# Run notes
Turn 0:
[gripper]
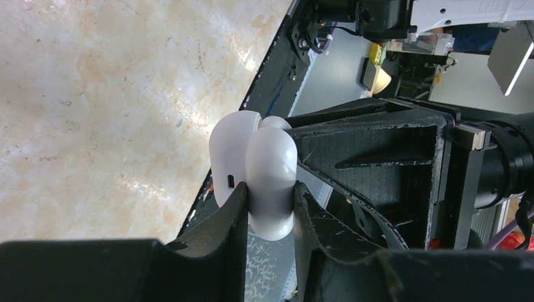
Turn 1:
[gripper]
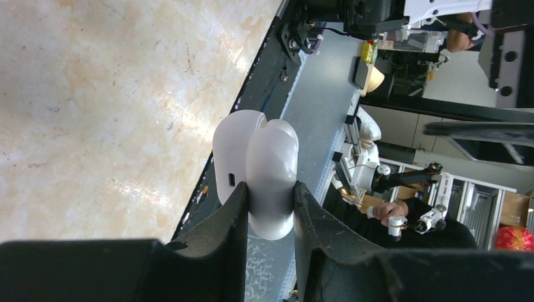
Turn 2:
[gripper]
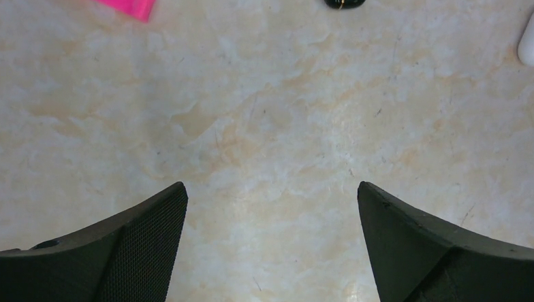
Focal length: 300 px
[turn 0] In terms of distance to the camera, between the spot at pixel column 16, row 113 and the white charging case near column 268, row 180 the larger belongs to the spot at pixel column 16, row 113.
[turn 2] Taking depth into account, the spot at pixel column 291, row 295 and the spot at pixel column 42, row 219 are 27 centimeters apart.
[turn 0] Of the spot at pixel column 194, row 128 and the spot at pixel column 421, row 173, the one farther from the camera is the spot at pixel column 194, row 128.
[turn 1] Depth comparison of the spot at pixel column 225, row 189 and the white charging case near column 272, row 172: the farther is the spot at pixel column 225, row 189.
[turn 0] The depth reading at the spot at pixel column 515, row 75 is 88 centimeters.
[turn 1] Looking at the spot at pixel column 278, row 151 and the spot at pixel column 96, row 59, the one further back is the spot at pixel column 96, row 59.
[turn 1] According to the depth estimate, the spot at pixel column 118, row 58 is 23 centimeters from the camera.
